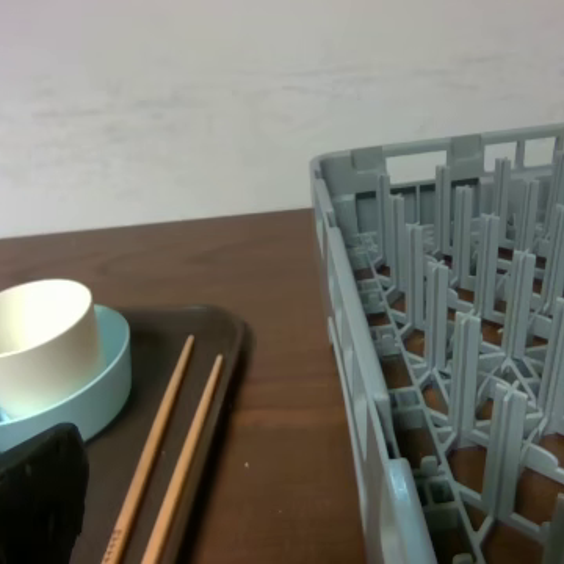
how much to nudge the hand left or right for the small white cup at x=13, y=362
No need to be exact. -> 173 mm left.
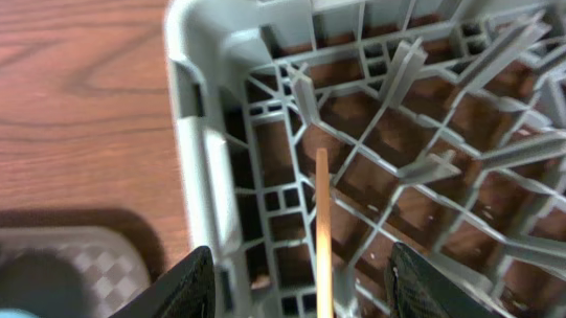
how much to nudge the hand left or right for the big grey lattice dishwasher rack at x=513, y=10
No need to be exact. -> 146 mm right.
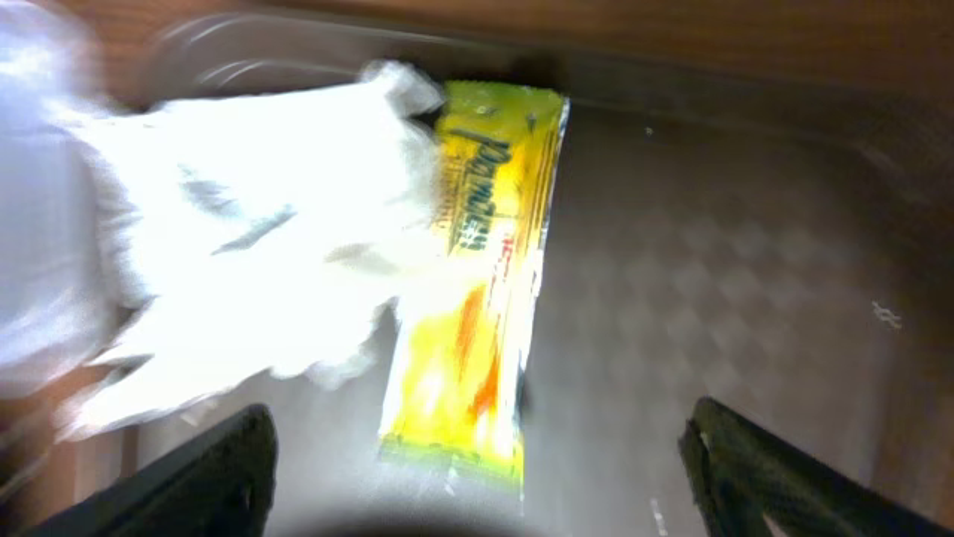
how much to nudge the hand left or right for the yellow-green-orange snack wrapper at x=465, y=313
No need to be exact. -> 3 mm left.
